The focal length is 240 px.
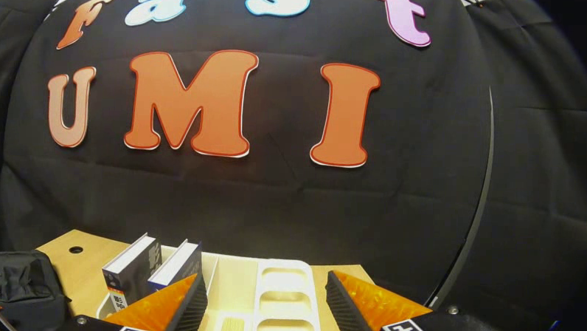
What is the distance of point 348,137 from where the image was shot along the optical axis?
23.09 inches

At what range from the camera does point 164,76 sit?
51.4 cm

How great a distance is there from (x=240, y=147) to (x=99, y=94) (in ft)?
1.606

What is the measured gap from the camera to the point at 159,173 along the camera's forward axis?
0.576m

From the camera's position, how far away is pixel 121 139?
1.789 feet

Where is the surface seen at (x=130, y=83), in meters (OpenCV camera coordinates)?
(-0.439, -0.274, 0.512)

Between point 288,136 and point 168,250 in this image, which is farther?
point 288,136

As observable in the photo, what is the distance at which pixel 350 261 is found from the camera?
2.269 feet

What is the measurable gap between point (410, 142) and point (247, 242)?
0.568m

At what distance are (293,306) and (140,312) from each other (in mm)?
320

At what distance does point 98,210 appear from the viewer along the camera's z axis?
589 mm

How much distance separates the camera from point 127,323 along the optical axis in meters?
0.062

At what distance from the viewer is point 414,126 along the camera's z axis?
61.1 cm

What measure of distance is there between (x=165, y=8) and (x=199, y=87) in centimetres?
35.4

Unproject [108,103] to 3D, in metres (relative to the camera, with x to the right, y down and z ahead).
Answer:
(-0.528, -0.219, 0.516)

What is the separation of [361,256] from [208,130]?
62.1 cm

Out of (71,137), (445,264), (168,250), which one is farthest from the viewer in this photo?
(445,264)

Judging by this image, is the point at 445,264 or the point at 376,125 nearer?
the point at 376,125

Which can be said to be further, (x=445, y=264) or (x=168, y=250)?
(x=445, y=264)

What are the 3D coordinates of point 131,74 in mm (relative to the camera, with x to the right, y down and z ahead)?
(-437, -304, 507)

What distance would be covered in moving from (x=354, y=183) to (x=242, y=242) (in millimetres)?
367

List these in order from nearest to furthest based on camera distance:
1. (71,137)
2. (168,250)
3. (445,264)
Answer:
(168,250) < (71,137) < (445,264)

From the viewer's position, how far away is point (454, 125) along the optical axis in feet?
2.069
